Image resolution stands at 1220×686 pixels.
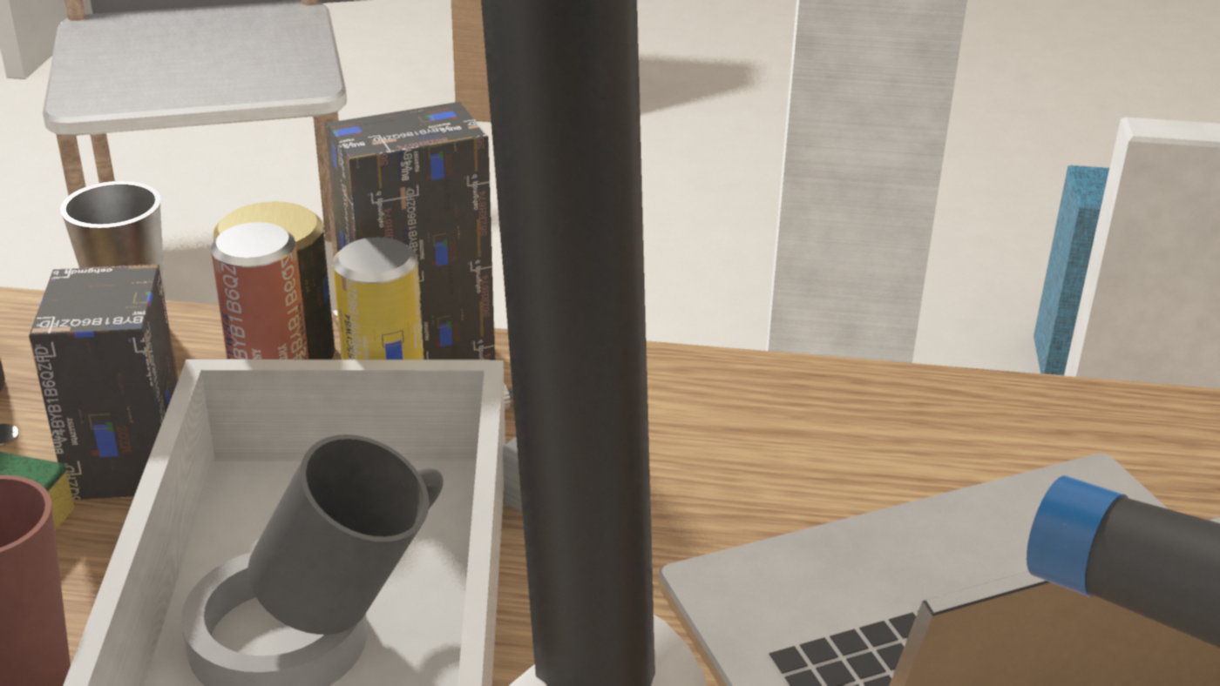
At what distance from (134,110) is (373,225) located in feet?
4.501

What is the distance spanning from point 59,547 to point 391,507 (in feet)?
0.770

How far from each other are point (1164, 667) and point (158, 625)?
0.534 meters

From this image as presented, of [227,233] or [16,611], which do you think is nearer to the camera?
[16,611]

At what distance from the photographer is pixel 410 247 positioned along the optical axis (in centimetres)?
97.7

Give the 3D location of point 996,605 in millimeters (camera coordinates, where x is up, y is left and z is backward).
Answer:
(-105, -155, -612)

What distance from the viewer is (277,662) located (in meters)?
0.813

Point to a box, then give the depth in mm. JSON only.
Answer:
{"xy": [425, 210], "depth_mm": 1006}

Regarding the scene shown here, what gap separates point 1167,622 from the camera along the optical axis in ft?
1.329

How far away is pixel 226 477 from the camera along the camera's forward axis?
98.2 centimetres

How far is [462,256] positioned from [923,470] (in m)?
0.339

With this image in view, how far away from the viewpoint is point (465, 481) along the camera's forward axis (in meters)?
0.983

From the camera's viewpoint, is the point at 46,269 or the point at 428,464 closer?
the point at 428,464

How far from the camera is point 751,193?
303.0cm

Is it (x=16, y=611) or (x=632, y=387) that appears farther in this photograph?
(x=16, y=611)

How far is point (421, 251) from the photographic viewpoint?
102.1 centimetres

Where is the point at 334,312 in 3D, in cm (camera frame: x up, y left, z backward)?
(2.2, 20.6, -114.3)

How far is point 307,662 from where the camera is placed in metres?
0.814
